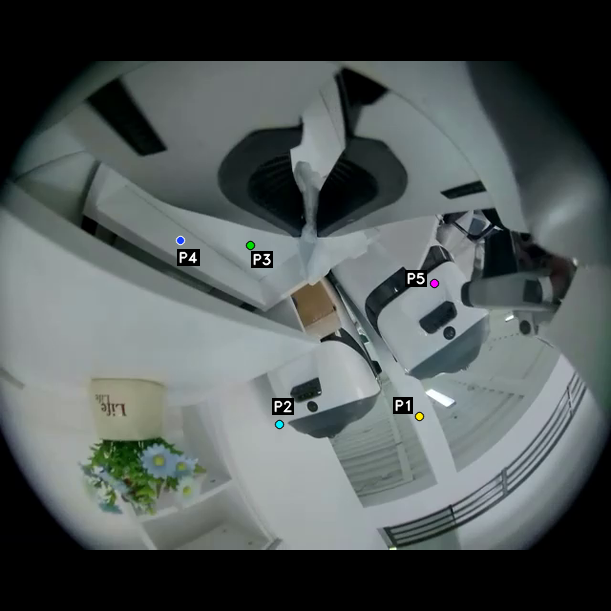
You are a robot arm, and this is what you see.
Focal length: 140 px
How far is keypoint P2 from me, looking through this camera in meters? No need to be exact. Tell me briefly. The camera sees keypoint P2 at a depth of 0.78 metres.
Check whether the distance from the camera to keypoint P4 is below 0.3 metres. Yes.
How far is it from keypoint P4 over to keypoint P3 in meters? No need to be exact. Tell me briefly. The vector from keypoint P4 to keypoint P3 has a length of 0.13 metres.
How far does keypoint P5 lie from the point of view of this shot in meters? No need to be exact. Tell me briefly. Seen from the camera, keypoint P5 lies at a depth of 0.50 metres.
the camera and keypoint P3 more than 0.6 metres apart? No.
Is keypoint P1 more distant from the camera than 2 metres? No.
